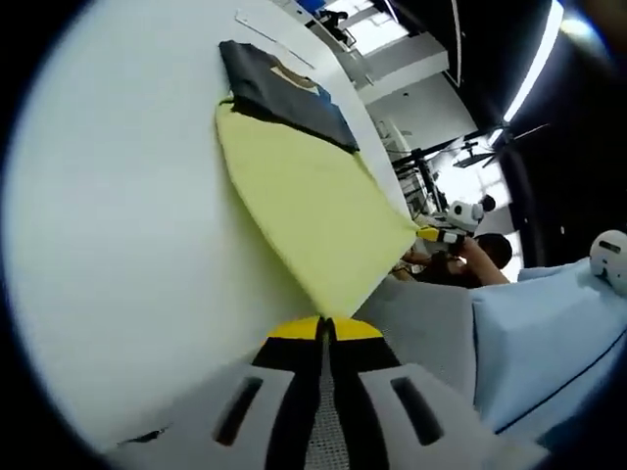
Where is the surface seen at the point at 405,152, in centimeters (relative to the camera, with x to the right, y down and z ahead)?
(86.1, -82.3, 195.4)

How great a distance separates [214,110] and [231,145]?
2.14 inches

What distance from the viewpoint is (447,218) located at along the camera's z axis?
44.4 centimetres

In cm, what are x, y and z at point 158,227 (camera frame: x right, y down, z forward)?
(-10.7, -0.2, 10.2)

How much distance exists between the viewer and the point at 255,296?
151 millimetres

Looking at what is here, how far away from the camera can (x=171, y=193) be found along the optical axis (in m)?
0.115

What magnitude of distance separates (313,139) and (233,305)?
237 millimetres

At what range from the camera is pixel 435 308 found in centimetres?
25.2

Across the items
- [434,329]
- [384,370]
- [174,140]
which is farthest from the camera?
[434,329]

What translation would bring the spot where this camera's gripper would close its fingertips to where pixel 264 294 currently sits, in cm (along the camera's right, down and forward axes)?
(-4.6, 0.2, 3.4)

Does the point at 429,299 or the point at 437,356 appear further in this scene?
the point at 429,299

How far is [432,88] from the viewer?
3.535m

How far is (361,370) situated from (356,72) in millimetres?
3064

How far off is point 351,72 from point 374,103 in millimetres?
2453

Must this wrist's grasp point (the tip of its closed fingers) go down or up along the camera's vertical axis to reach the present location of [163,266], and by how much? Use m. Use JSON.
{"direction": "up", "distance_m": 0.027}

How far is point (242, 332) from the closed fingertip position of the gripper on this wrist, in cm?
6.2

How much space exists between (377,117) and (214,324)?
5.218 meters

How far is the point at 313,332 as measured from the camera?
0.097m

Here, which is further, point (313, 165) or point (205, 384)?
point (313, 165)

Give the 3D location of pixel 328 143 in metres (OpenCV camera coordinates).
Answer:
(0.008, -0.143, 0.320)

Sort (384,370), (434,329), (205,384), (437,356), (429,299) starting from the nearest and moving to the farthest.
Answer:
(384,370), (205,384), (437,356), (434,329), (429,299)

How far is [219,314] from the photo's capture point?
121 millimetres

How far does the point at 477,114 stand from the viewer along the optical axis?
3.154 m

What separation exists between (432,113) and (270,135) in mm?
5084

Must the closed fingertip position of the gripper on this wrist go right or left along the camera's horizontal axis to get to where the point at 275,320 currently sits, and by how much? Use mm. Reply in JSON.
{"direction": "left", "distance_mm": 37}

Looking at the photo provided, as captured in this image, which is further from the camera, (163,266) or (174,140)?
(174,140)

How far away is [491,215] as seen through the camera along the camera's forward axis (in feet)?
11.597
